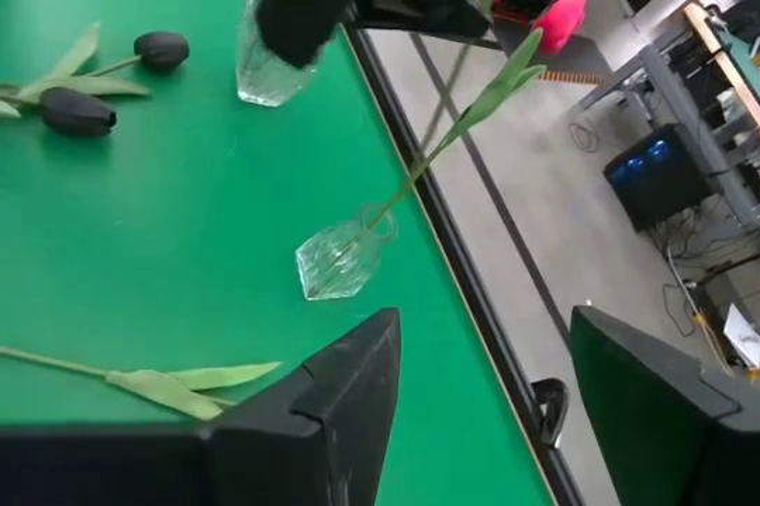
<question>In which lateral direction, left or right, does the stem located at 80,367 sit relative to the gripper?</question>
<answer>Going by the photo, left.</answer>
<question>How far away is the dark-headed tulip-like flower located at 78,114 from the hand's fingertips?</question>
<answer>That's about 40.2 centimeters.</answer>
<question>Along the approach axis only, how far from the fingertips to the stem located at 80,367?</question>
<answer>About 16.7 centimeters.</answer>
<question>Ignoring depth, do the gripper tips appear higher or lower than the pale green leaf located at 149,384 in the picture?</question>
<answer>In the picture, the gripper tips appear higher than the pale green leaf located at 149,384.</answer>
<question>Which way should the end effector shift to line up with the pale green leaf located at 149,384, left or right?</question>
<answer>The answer is left.</answer>
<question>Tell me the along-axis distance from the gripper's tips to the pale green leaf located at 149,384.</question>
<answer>17.7 centimeters in the pointing direction.</answer>
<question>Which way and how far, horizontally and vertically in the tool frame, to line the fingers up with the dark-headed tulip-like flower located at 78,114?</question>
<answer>Shift 29.8 centimeters left and 3.2 centimeters up.</answer>
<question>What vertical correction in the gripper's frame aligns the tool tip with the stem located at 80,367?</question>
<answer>It's 12.9 centimeters down in the gripper's frame.</answer>
